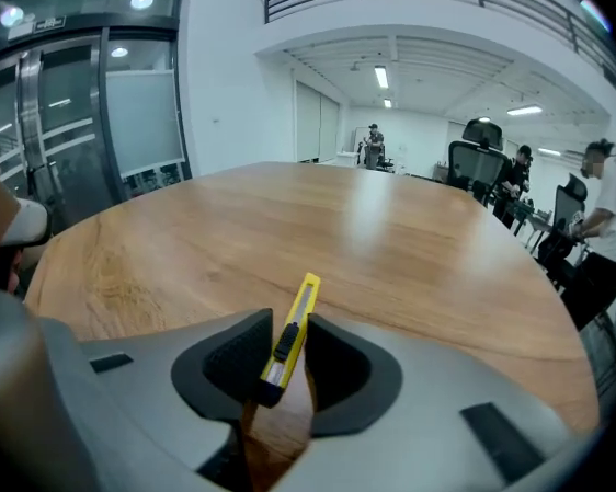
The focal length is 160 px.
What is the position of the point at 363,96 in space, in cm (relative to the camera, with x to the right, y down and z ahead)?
(208.6, -522.6, 450.8)

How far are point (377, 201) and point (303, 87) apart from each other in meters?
4.80

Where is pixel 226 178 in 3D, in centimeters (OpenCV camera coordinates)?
(-29.1, -24.2, 52.5)

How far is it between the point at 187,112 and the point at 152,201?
207.7 cm

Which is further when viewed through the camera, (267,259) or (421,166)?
(421,166)

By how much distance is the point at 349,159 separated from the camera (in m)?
4.41

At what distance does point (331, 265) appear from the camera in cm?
17.4

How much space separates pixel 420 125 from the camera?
15.180 ft

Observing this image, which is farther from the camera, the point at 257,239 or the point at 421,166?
the point at 421,166

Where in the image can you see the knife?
(295, 325)

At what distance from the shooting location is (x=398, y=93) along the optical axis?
3.56 metres

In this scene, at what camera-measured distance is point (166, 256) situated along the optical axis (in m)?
0.17

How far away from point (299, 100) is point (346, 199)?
14.873ft

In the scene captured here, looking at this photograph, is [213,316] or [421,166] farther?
[421,166]

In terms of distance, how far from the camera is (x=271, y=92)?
227.3 cm

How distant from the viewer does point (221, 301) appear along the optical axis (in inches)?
5.08

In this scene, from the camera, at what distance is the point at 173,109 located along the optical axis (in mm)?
1331

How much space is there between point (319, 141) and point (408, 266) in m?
5.71
